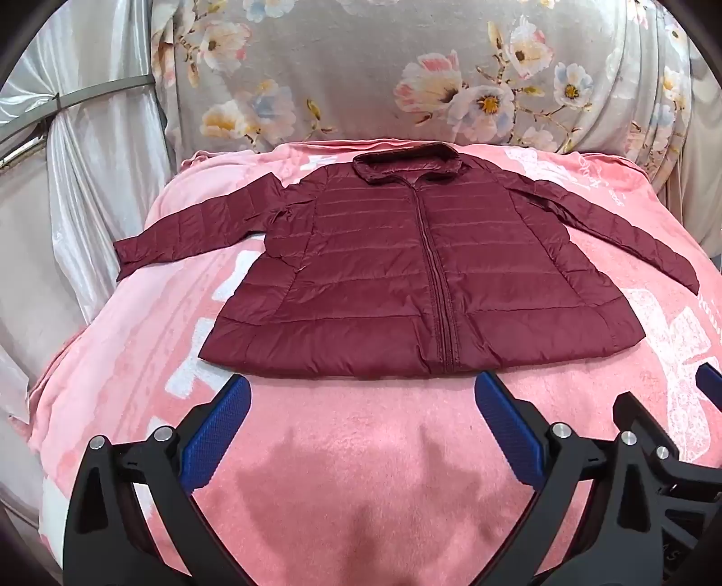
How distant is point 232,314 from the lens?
0.300 m

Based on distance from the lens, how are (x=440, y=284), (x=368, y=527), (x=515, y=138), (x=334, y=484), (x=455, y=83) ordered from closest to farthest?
(x=368, y=527) → (x=334, y=484) → (x=440, y=284) → (x=455, y=83) → (x=515, y=138)

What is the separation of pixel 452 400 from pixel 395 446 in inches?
2.50

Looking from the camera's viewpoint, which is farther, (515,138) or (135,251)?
(515,138)

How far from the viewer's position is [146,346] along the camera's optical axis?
0.973 ft

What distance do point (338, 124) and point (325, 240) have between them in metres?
0.462

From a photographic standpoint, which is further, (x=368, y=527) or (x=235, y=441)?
(x=235, y=441)

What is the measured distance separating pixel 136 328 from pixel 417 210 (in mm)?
503

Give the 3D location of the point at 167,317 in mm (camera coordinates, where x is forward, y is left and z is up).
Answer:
(335, 285, -37)

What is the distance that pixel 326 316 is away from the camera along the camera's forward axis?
0.275 metres

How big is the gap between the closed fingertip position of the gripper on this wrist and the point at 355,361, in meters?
0.107

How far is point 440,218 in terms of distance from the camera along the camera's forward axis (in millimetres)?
421

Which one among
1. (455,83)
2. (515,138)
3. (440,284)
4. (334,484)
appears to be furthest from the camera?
(515,138)

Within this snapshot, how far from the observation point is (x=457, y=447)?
0.186 meters

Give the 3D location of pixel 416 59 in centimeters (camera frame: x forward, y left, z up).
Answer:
(47.8, -13.4, 55.9)

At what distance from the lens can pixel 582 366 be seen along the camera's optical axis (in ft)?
0.686

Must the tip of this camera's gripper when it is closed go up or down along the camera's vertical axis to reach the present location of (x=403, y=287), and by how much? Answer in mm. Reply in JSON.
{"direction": "up", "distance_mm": 40}

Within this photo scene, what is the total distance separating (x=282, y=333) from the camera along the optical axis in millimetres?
263

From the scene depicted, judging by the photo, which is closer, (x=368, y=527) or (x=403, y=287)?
(x=368, y=527)

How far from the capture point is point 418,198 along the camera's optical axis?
0.490 metres

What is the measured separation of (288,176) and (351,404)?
1.945 feet

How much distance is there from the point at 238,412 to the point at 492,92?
32.84 inches

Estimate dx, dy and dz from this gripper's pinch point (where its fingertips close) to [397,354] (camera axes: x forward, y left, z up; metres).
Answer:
(0.102, -0.031, -0.018)

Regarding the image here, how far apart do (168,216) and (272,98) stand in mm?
410

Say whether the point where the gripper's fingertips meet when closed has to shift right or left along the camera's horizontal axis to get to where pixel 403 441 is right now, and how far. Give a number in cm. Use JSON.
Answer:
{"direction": "right", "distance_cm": 3.4}

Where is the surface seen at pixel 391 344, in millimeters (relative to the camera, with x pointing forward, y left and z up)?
(238, -27, -45)

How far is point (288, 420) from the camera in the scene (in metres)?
0.221
